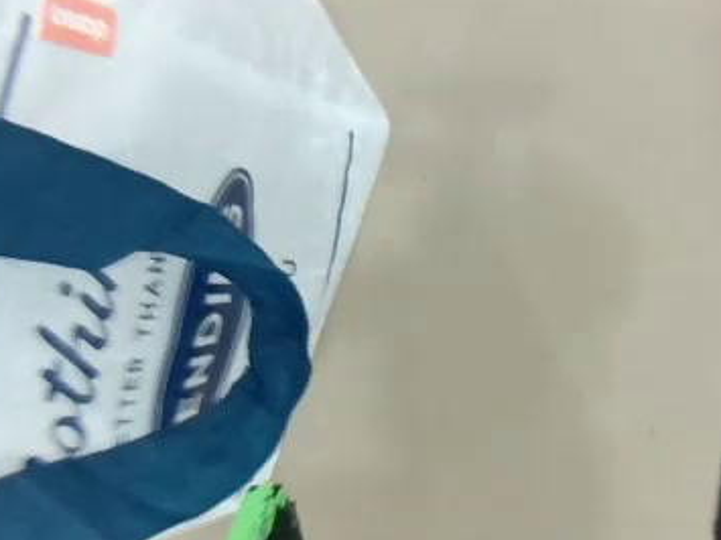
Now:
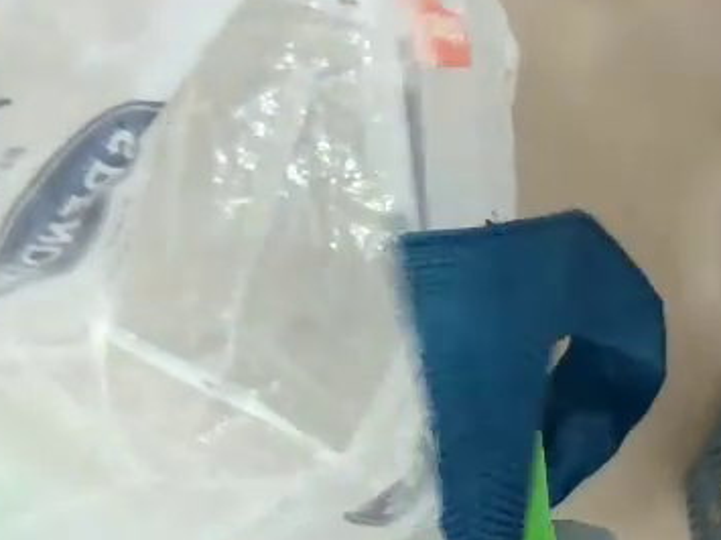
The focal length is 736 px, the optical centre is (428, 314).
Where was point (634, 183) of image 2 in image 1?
[470, 278]
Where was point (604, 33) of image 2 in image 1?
[436, 143]
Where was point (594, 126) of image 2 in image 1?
[430, 229]
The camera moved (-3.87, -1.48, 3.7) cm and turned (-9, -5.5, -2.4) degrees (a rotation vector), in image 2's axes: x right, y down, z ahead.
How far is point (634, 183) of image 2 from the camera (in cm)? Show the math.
Same point in image 1: (470, 278)
Lens distortion: too large to triangulate
Depth by eye ≈ 34.9 cm
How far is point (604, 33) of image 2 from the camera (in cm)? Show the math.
Same point in image 1: (436, 143)
Lens distortion: too large to triangulate
Depth by eye ≈ 33.0 cm
